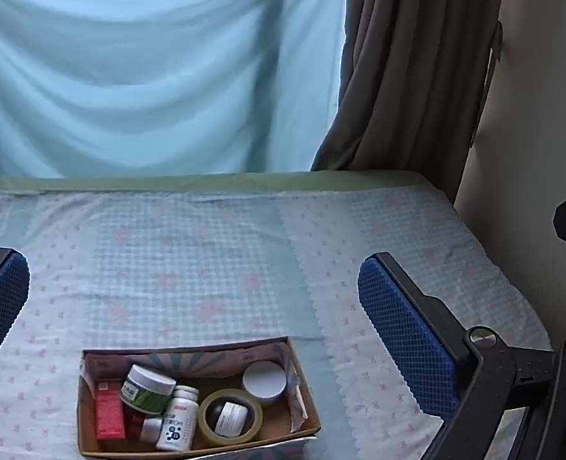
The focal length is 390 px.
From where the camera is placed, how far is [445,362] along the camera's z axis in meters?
0.082

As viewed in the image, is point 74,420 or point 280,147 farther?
point 280,147

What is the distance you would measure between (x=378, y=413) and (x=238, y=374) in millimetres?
253

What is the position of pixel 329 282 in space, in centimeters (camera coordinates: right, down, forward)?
(10.0, 11.2, 82.3)

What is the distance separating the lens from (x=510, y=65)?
93.3 cm

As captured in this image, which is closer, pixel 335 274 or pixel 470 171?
pixel 335 274

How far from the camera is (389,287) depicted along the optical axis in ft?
0.357

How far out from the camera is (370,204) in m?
1.021

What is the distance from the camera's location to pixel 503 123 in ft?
3.313

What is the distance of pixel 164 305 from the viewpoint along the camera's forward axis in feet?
2.335

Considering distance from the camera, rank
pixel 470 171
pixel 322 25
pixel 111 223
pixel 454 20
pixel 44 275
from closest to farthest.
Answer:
1. pixel 44 275
2. pixel 111 223
3. pixel 454 20
4. pixel 322 25
5. pixel 470 171

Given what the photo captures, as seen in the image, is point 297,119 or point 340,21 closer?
point 340,21

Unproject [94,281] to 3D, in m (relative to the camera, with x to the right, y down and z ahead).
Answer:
(-0.366, 0.115, 0.716)

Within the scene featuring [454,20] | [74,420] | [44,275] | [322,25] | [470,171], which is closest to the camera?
[74,420]

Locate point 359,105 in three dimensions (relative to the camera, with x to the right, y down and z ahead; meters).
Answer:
(0.215, -0.324, 1.014)

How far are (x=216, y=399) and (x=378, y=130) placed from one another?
0.818 metres

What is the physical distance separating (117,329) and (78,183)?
0.453m

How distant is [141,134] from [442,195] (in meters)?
0.943

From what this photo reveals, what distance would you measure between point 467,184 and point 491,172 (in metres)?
0.117

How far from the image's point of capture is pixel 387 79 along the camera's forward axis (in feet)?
3.101

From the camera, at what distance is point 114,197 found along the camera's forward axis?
0.892 m

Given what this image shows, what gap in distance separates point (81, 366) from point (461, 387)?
547 mm

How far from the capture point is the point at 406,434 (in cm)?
59.0
